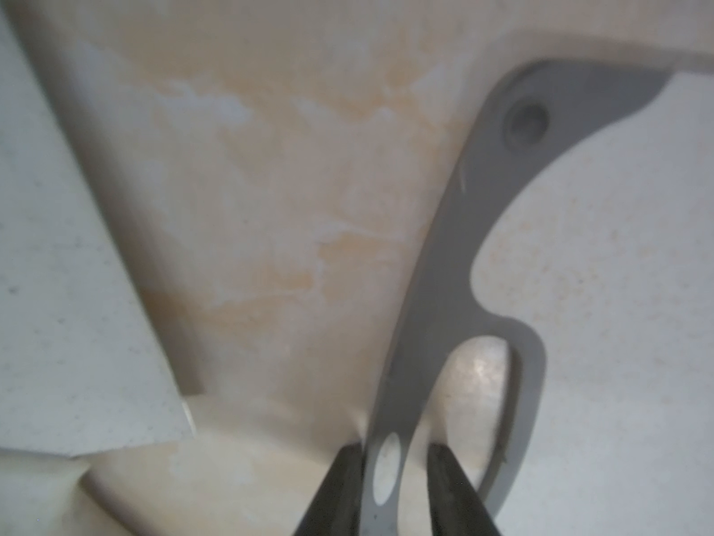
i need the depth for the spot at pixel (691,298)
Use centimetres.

6.2 centimetres

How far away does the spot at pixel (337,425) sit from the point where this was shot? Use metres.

0.084 metres

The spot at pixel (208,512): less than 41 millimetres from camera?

no

